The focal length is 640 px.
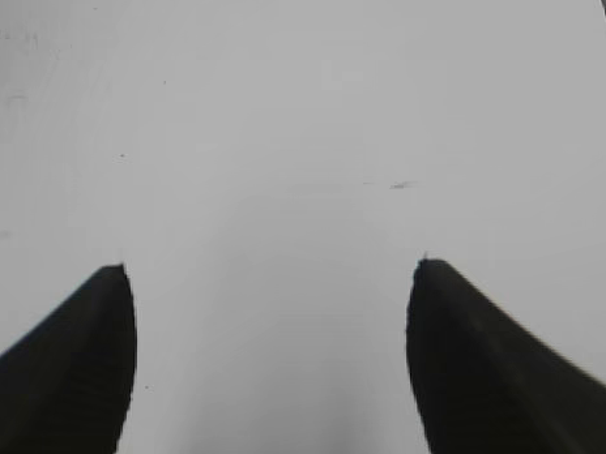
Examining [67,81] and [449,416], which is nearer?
[449,416]

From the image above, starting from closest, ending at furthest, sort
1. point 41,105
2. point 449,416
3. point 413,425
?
point 449,416, point 413,425, point 41,105

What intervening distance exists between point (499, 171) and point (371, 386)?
0.496ft

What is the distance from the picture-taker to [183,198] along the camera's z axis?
0.355m

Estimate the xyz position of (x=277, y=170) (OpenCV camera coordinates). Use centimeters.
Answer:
(-1.5, -3.3, 37.0)

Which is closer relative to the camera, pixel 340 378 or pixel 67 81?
pixel 340 378

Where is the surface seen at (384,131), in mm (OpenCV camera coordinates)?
(50, -59, 390)

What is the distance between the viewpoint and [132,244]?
339 mm

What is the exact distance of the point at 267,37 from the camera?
41.8 cm

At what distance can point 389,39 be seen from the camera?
42.6 centimetres

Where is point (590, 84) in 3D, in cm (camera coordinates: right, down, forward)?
(18.5, -9.2, 41.7)

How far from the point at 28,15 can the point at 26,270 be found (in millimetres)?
183

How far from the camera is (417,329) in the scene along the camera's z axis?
0.384 feet

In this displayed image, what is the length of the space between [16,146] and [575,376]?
0.345 meters

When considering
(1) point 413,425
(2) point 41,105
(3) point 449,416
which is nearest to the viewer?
(3) point 449,416

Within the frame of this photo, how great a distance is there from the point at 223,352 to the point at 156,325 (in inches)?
1.44

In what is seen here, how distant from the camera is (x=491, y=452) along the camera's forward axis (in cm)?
8.7

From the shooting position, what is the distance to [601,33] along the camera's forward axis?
17.34 inches

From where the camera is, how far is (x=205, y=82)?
0.396m

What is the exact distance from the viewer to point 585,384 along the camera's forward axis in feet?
0.270

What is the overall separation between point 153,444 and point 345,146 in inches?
7.61

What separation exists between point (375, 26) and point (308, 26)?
46mm
